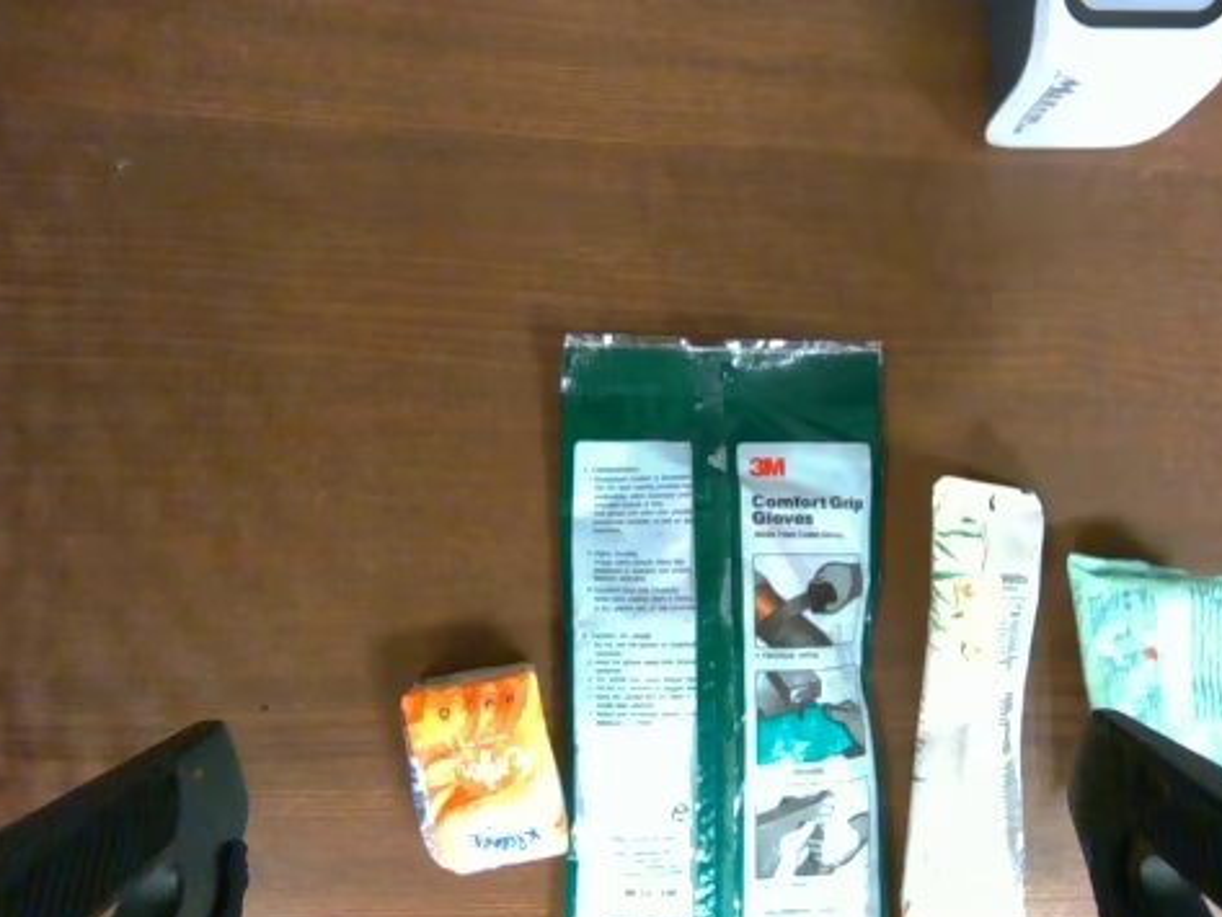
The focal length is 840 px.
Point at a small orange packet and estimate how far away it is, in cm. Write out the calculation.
Position in the image: (486, 786)
Edge pixels: (463, 672), (501, 862)
Span in the image = √((501 - 463)² + (862 - 672)²) = 194 px
Real span ≈ 7.6 cm
Distance from the camera = focal length · real span / span in the image = 840 · 7.6 / 194 = 32.9 cm
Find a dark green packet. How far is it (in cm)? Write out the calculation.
Position in the image: (722, 435)
Edge pixels: (568, 634), (870, 631)
Span in the image = √((870 - 568)² + (634 - 631)²) = 302 px
Real span ≈ 12.8 cm
Distance from the camera = focal length · real span / span in the image = 840 · 12.8 / 302 = 35.6 cm
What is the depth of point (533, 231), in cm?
37.0
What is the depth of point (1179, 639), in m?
0.350
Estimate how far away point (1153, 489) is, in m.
0.394
